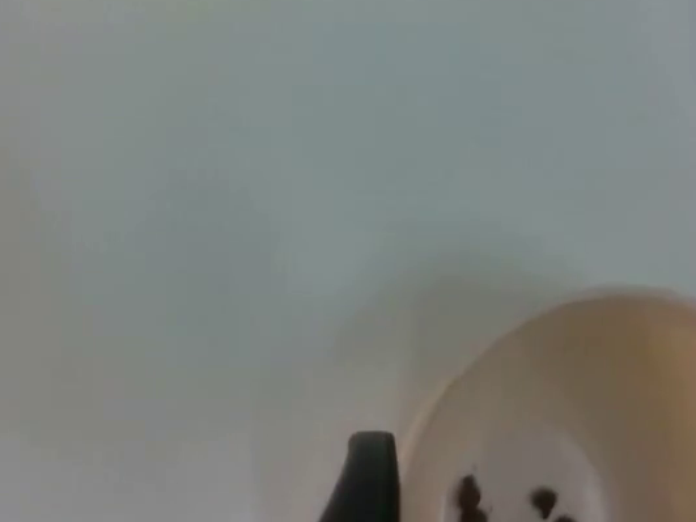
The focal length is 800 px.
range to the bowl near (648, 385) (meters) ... 0.27
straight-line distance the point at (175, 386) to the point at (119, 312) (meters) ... 0.03
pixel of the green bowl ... No green bowl visible
